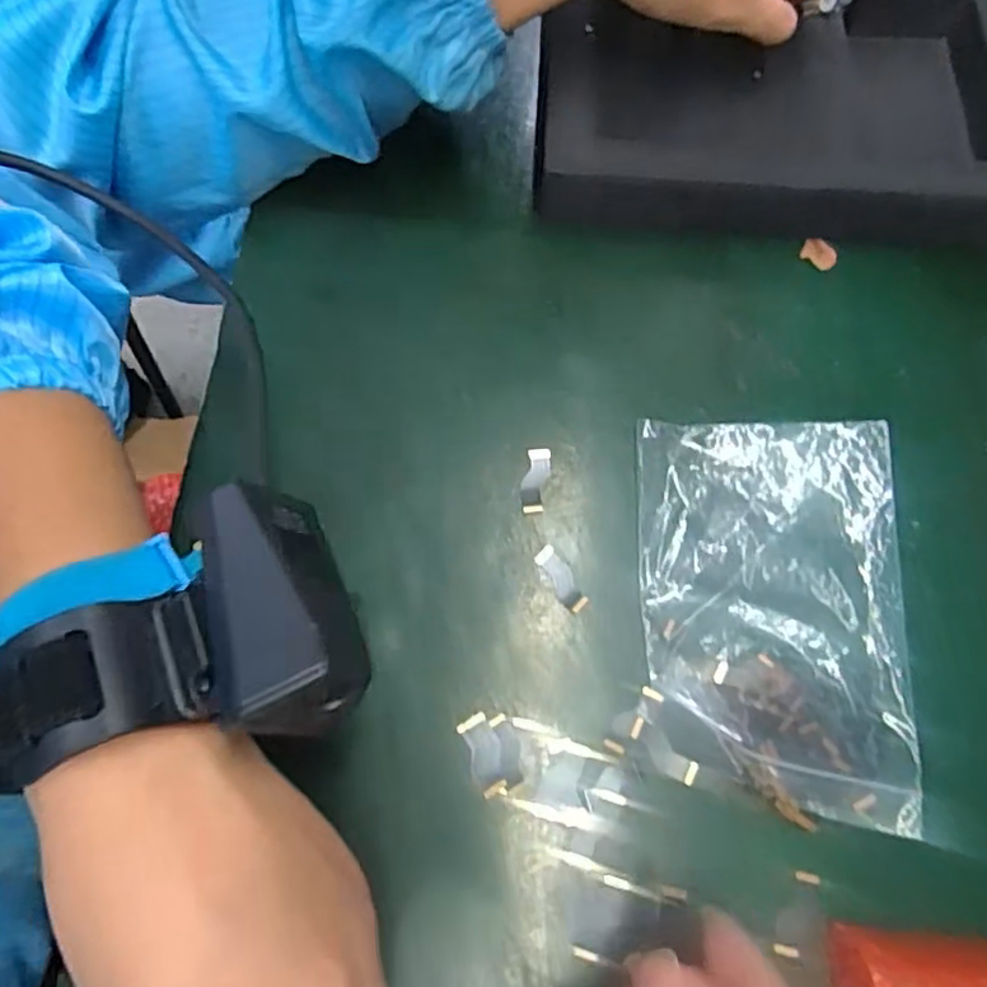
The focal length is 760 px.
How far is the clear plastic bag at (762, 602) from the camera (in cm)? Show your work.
Edges: (770, 424), (806, 812)
True size ≈ 14.5 cm
Size in the image = √((806 − 770)² + (812 − 424)²) = 390 px
Depth = focal length × true size ÷ size in the image = 760 × 14.5 ÷ 390 = 28.3 cm
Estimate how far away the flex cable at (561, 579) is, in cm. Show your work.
Edges: (541, 548), (581, 610)
True size ≈ 2.8 cm
Size in the image = √((581 − 541)² + (610 − 548)²) = 74 px
Depth = focal length × true size ÷ size in the image = 760 × 2.8 ÷ 74 = 28.8 cm
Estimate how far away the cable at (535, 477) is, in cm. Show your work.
Edges: (541, 448), (528, 515)
True size ≈ 2.7 cm
Size in the image = √((541 − 528)² + (515 − 448)²) = 68 px
Depth = focal length × true size ÷ size in the image = 760 × 2.7 ÷ 68 = 30.2 cm
